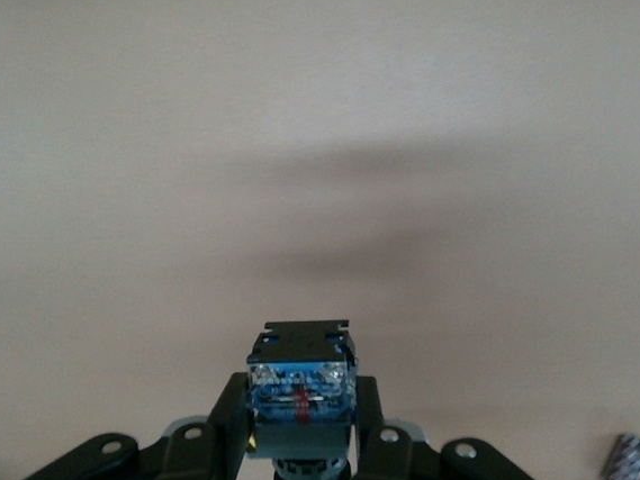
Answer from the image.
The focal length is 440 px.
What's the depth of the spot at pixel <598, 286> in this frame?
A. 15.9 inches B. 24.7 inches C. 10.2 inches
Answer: A
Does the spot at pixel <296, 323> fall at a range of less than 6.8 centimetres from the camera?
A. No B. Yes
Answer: A
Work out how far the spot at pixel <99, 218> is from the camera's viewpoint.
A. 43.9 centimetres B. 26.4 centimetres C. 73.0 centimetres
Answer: A
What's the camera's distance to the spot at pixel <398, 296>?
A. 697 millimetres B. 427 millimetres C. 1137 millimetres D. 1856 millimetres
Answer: B
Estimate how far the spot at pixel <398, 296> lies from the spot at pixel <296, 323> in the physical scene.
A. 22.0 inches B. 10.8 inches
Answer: B
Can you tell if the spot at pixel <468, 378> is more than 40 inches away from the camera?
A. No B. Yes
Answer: A
